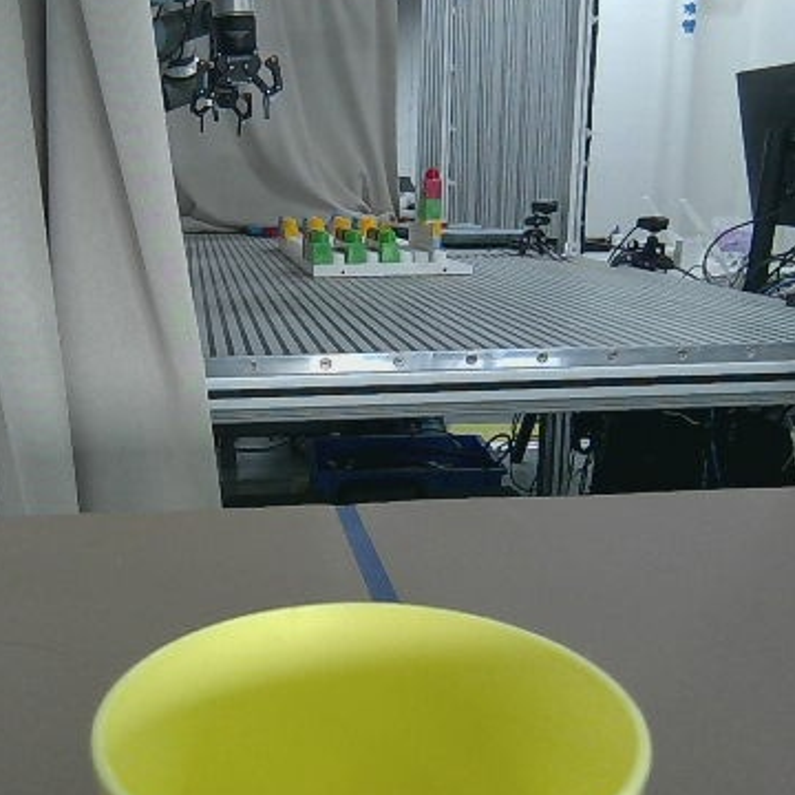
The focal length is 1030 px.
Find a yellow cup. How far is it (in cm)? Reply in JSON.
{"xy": [336, 780], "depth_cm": 19.0}
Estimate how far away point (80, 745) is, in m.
0.30
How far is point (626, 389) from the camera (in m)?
1.14
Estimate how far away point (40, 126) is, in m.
0.97
